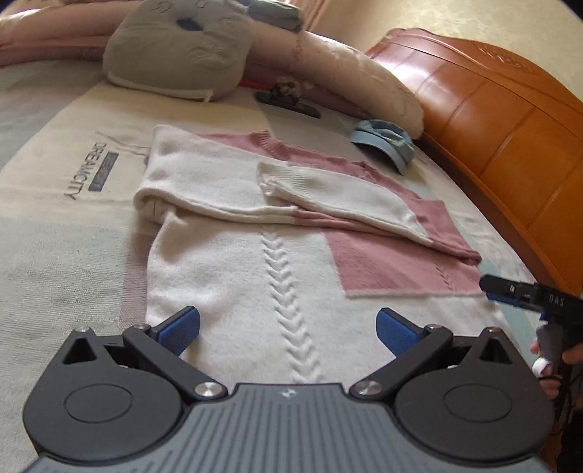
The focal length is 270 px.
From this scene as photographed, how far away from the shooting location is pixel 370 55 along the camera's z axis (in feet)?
4.379

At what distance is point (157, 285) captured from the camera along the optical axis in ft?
0.502

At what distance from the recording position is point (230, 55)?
1.415 feet

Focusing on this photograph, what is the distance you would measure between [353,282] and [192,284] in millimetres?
132

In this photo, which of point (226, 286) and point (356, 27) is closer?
point (226, 286)

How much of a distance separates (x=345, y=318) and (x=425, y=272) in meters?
0.149

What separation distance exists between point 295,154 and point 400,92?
71.2 cm

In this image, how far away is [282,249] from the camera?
225 mm

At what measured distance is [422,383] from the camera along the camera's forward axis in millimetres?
57

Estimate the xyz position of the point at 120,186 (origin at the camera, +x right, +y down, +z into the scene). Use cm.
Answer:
(-15.6, -5.5, 21.1)

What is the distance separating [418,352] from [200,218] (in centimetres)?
18.3

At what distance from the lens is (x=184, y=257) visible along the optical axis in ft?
0.586

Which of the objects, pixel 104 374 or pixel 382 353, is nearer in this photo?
pixel 104 374

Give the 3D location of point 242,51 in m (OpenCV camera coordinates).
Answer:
(-0.097, -0.405, 0.455)

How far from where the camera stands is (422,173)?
0.647 m

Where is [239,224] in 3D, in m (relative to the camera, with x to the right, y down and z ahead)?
(-0.041, -0.018, 0.227)

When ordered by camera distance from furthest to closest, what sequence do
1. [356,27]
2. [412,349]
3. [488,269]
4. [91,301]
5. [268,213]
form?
[356,27] → [488,269] → [268,213] → [91,301] → [412,349]

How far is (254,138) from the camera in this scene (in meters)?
0.357

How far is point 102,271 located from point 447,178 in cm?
95.2

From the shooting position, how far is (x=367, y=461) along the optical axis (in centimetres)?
3.7

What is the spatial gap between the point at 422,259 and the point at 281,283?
200 millimetres

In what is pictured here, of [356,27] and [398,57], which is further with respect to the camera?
[356,27]

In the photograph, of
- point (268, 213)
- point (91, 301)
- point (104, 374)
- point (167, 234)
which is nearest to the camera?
point (104, 374)
